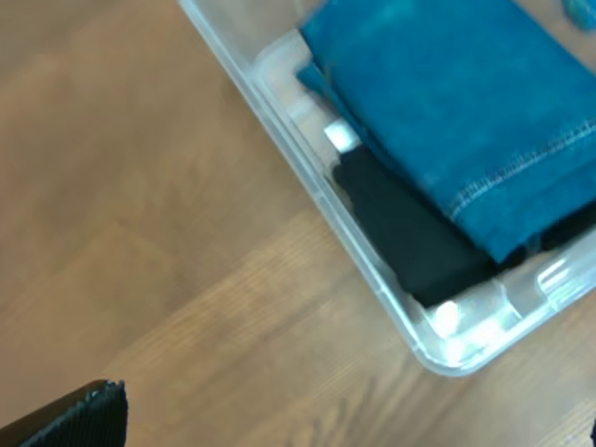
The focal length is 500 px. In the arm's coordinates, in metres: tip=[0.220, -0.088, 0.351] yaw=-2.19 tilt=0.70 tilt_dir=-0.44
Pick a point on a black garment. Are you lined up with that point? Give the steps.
Black garment: at (440, 264)
Going straight down, the gripper lands at: (420, 363)
Gap right in the picture ≈ 0.018 m
Gap up in the picture ≈ 0.077 m
Picture right, in the arm's axes = (cos(yaw), sin(yaw)) = (cos(-2.19), sin(-2.19)) = (-0.580, -0.814)
Picture up, in the arm's axes = (-sin(yaw), cos(yaw)) = (0.814, -0.580)
Move = gap right * picture right + gap up * picture up = 0.018 * (-0.580, -0.814) + 0.077 * (0.814, -0.580) = (0.052, -0.059) m
Goal = tip + move = (0.220, -0.088) + (0.052, -0.059) = (0.272, -0.147) m
Distance to move = sqrt(0.052^2 + (-0.059)^2) = 0.079 m
Lined up (within 0.02 m)? 0.079 >= 0.02, so no
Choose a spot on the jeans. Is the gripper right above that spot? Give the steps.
Jeans: at (510, 137)
Going straight down, the gripper lands at: (420, 363)
Gap right in the picture ≈ 0.072 m
Gap up in the picture ≈ 0.167 m
Picture right, in the arm's axes = (cos(yaw), sin(yaw)) = (cos(-2.19), sin(-2.19)) = (-0.580, -0.814)
Picture up, in the arm's axes = (-sin(yaw), cos(yaw)) = (0.814, -0.580)
Move = gap right * picture right + gap up * picture up = 0.072 * (-0.580, -0.814) + 0.167 * (0.814, -0.580) = (0.094, -0.155) m
Goal = tip + move = (0.220, -0.088) + (0.094, -0.155) = (0.314, -0.243) m
Distance to move = sqrt(0.094^2 + (-0.155)^2) = 0.181 m
Lined up (within 0.02 m)? 0.181 >= 0.02, so no
